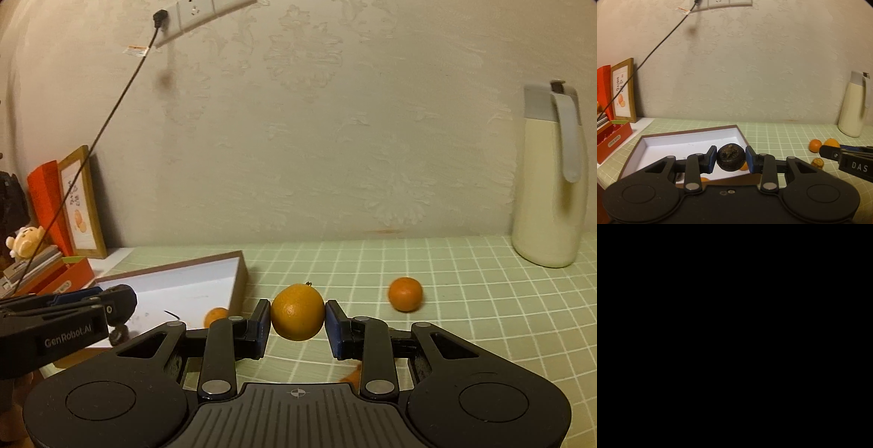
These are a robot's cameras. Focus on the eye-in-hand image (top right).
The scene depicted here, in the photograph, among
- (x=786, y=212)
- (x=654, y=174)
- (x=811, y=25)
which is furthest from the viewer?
(x=811, y=25)

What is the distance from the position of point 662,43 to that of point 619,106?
44.4 cm

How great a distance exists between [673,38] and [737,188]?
613 millimetres

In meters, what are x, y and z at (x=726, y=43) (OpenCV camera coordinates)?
(-0.030, -0.267, 0.462)

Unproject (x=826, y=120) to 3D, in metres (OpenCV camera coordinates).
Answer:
(0.430, 0.035, 0.513)

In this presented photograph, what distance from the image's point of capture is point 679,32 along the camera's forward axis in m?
0.456

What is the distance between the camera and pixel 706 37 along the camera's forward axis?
0.459 meters

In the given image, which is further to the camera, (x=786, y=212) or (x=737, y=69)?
(x=737, y=69)

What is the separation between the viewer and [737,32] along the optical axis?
0.441 m

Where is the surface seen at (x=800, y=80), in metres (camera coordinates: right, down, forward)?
(0.267, -0.130, 0.476)

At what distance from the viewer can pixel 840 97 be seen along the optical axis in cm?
46.4

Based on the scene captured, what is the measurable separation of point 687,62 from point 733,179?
1.578ft

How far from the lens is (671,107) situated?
1.929 ft

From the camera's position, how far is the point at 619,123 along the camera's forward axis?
44.2cm

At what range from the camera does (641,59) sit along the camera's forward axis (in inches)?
20.22

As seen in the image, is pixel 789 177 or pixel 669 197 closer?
pixel 669 197

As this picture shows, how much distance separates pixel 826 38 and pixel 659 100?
826 millimetres

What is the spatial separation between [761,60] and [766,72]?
4.9 centimetres

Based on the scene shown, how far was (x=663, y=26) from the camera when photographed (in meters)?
0.447

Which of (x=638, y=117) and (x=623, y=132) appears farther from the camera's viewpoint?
(x=638, y=117)

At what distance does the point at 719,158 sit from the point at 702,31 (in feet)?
1.658

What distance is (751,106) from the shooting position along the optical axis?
1.775ft

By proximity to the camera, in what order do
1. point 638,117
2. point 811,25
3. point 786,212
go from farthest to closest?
1. point 638,117
2. point 811,25
3. point 786,212
